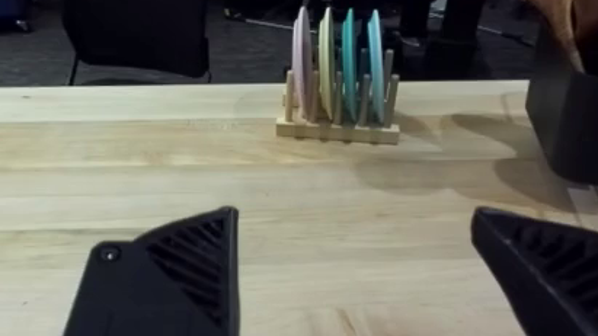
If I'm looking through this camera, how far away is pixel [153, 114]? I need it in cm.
About 58.6 centimeters
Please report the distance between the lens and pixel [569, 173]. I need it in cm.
About 46.5 centimeters
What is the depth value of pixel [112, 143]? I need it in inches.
About 21.0 inches
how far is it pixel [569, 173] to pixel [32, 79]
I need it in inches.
About 94.7 inches
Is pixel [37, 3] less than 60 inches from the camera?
No
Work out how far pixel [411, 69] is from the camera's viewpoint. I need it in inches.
About 90.6 inches
